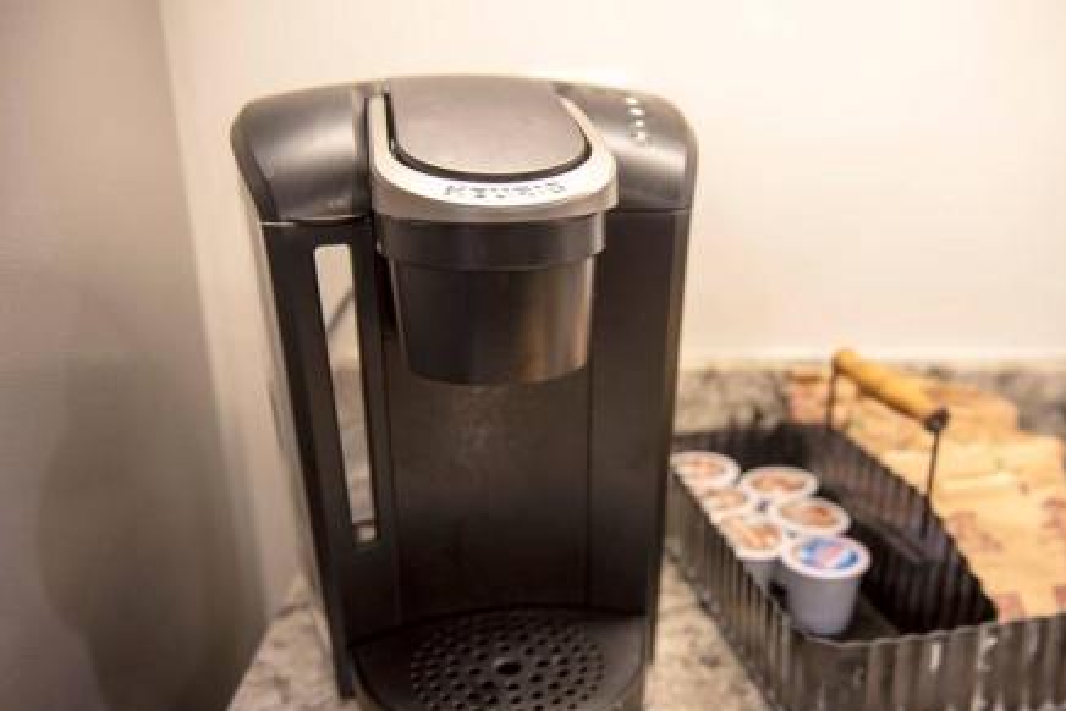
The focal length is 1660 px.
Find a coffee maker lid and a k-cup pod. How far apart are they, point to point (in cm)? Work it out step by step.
Coffee maker lid: pixel (485, 152), depth ≈ 72.1 cm
K-cup pod: pixel (822, 582), depth ≈ 90.0 cm
Difference across the image ≈ 26.6 cm
Depth difference = 90.0 - 72.1 = 17.9 cm
Total distance = sqrt(difference across the image^2 + depth difference^2) = sqrt(26.6^2 + 17.9^2) = 32.1 cm
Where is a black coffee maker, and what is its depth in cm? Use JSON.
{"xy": [477, 399], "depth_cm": 82.7}
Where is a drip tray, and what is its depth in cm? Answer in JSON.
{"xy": [504, 690], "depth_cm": 83.5}
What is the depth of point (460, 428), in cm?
83.2
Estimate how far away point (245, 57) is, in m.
0.981
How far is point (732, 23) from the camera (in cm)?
99.6
